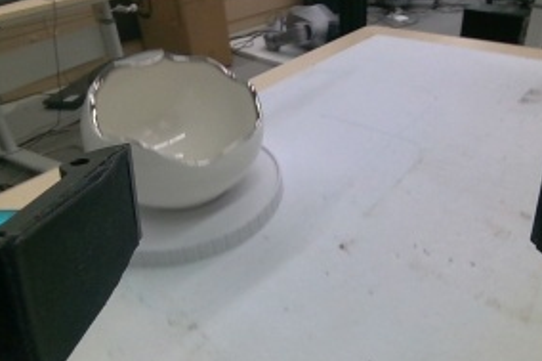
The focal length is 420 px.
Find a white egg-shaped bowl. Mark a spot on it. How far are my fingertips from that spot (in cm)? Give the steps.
Where the fingertips would meet: at (329, 167), depth ~ 11.4 cm
White egg-shaped bowl: at (170, 106), depth ~ 35.3 cm
Ahead = object depth - fingertip depth = 35.3 - 11.4 = 23.9 cm
Right of the fingertips ~ -11.5 cm
Down from the fingertips ~ -3.6 cm
Total distance = sqrt(ahead**2 + right**2 + down**2) = sqrt(23.9**2 + (-11.5)**2 + (-3.6)**2) = 26.8 cm
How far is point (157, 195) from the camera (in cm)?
28.5
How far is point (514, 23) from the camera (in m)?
2.01
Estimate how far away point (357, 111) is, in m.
0.49
